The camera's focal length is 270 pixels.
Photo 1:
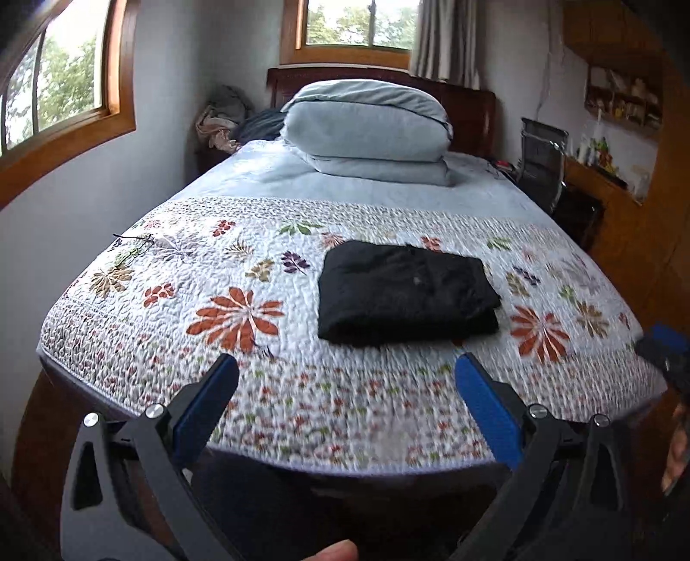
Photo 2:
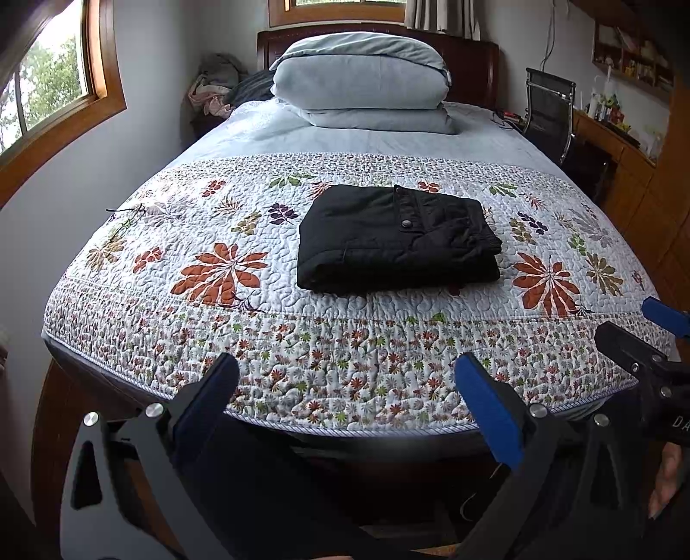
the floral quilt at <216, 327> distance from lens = 14.0 inches
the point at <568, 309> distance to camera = 14.4 inches
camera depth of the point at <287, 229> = 20.8 inches
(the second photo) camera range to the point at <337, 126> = 39.1 inches
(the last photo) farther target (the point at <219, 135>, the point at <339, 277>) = the point at <219, 135>
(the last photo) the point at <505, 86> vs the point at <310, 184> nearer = the point at <310, 184>
